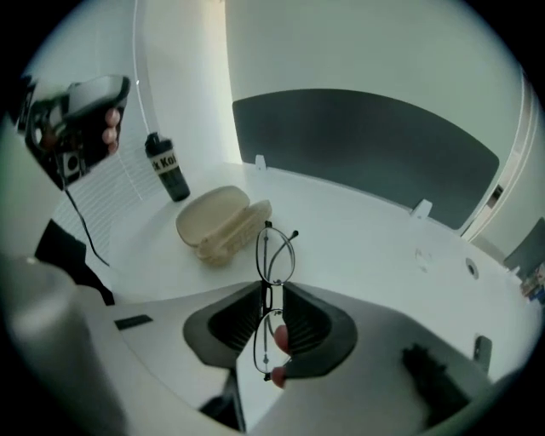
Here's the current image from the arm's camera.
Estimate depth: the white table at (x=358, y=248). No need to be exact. 8 inches
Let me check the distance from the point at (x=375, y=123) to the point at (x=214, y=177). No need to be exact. 21 inches
